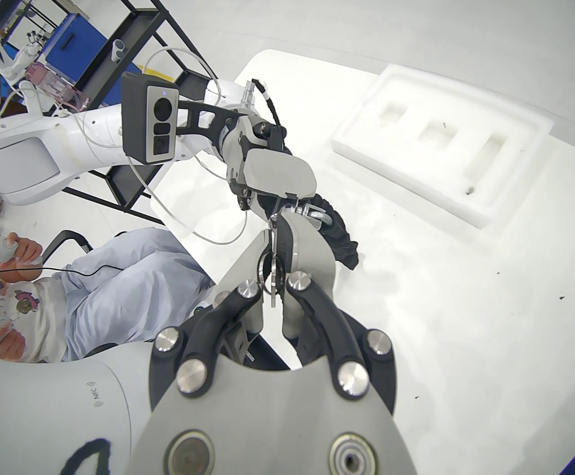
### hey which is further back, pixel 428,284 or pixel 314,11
pixel 314,11

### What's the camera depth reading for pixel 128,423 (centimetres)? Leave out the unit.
26.8

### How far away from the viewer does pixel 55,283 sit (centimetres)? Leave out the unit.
69.3

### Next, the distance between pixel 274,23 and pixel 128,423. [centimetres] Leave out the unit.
213.4

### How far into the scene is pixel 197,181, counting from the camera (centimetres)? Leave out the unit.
57.9

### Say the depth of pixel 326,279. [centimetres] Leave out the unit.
9.5

